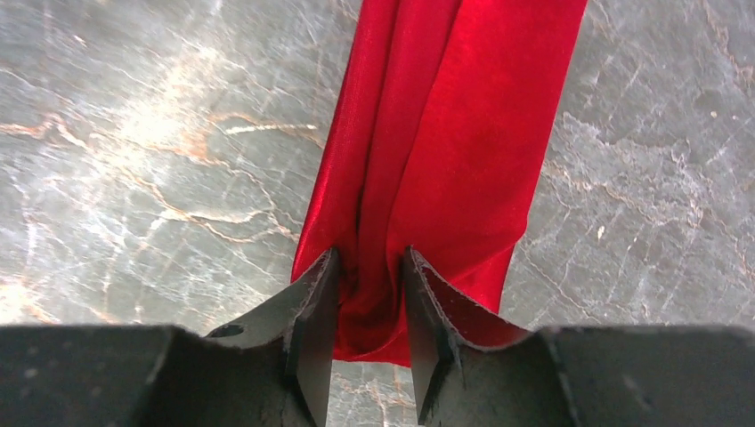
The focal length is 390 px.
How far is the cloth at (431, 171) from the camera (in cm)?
16.4
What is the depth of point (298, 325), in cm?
7.8
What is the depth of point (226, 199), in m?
0.15
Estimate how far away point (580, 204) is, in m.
0.18
